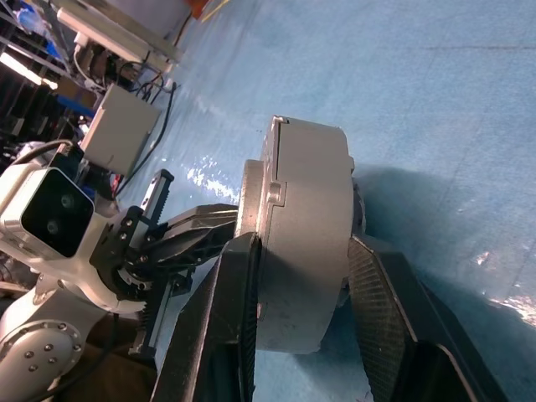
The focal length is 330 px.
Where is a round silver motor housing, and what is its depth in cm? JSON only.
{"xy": [296, 197], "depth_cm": 9.6}
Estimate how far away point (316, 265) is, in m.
0.094
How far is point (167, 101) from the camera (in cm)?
76.7
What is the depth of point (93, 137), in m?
0.704
